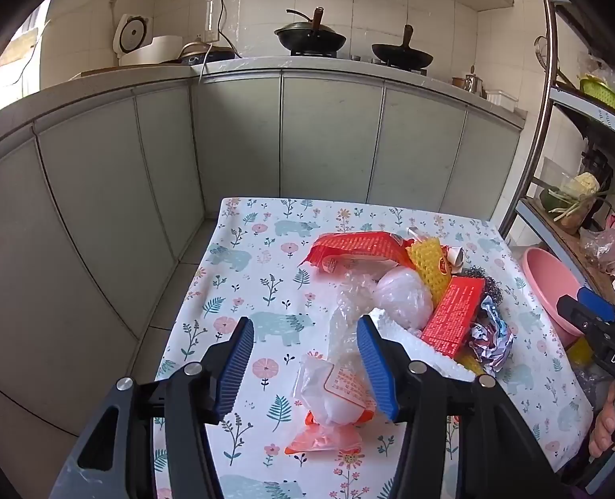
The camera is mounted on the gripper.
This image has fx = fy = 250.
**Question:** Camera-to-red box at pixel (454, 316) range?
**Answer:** 193 mm.

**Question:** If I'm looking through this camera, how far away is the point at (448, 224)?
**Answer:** 389 mm.

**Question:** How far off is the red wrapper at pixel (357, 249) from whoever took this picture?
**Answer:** 237 mm.

